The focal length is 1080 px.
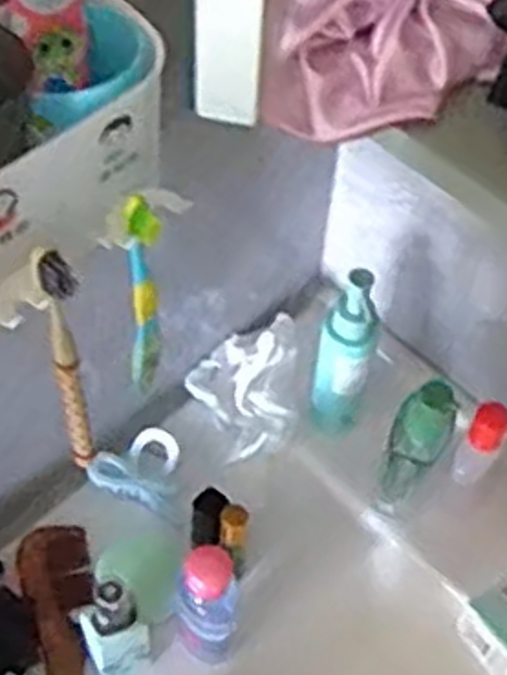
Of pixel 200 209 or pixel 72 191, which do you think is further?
pixel 200 209

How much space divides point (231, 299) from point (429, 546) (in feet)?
0.777

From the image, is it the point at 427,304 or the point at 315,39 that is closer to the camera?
the point at 315,39

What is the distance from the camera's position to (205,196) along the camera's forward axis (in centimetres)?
70.3

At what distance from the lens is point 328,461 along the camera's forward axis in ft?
2.552

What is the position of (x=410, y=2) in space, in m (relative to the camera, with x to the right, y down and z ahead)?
(0.072, -0.154, 0.503)

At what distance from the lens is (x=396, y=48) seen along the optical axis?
19.75 inches

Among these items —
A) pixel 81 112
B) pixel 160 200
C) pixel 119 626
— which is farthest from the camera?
pixel 119 626

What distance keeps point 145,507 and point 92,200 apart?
0.337 metres

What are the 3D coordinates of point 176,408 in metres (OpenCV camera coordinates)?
(-0.058, 0.054, 0.803)

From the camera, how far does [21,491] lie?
754 millimetres

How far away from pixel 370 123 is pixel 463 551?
37.6 centimetres

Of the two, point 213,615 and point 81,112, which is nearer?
point 81,112

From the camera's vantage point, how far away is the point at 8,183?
42.0cm

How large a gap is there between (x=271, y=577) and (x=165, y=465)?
0.108 m

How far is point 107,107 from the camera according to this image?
43.6cm

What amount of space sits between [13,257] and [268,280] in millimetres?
397

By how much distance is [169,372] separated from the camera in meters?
0.802

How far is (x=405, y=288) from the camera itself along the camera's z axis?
80.9cm

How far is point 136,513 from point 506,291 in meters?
0.296

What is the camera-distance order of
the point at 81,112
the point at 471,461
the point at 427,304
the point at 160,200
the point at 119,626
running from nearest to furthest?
the point at 81,112 < the point at 160,200 < the point at 119,626 < the point at 471,461 < the point at 427,304

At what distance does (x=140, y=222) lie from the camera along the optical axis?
0.461m

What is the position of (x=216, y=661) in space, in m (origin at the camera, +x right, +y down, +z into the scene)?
(-0.024, 0.214, 0.704)
